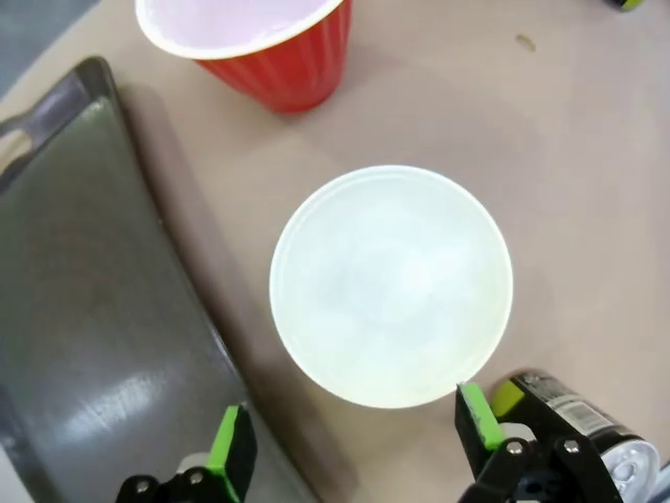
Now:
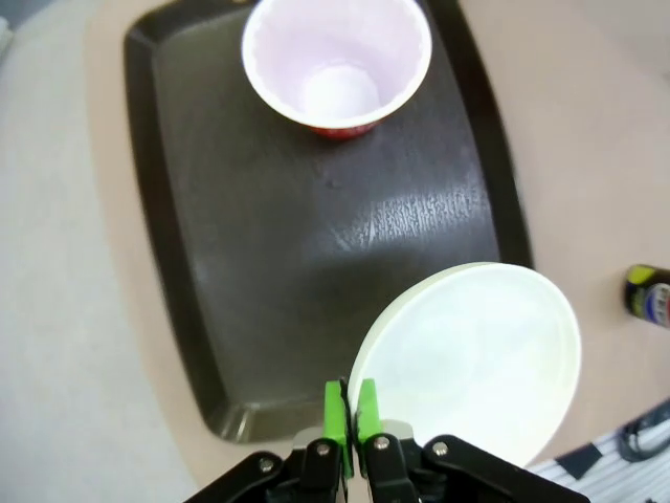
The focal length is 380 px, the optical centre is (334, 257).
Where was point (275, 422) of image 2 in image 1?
out of view
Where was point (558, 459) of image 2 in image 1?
out of view
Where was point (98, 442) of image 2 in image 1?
out of view
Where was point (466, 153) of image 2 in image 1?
[183, 311]
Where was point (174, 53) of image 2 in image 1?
out of view
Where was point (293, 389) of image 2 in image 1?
out of view
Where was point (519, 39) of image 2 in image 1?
[233, 114]
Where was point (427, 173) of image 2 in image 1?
[151, 346]
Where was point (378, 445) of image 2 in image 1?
on the gripper
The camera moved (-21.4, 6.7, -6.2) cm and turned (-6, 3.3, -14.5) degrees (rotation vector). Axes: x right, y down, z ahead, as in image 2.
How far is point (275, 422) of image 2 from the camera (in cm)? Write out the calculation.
Same point in image 1: out of view, so can't triangulate
Depth ≈ 29.8 cm
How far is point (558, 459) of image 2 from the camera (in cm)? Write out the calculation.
Same point in image 1: out of view, so can't triangulate
Depth ≈ 44.1 cm
